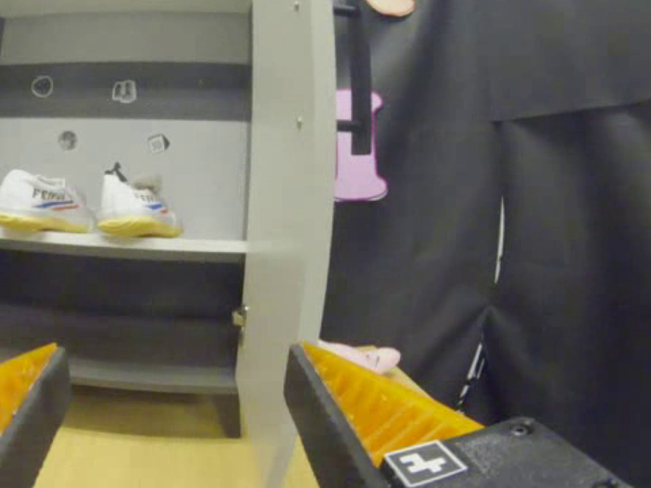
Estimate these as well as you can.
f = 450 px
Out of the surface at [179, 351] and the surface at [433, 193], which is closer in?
The surface at [179, 351]
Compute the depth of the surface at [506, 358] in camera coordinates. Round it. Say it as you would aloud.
One hundred twenty-two centimetres
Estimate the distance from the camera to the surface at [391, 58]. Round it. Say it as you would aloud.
One hundred nine centimetres
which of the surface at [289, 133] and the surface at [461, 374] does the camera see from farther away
The surface at [461, 374]
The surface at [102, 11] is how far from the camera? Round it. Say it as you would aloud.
Sixty-two centimetres
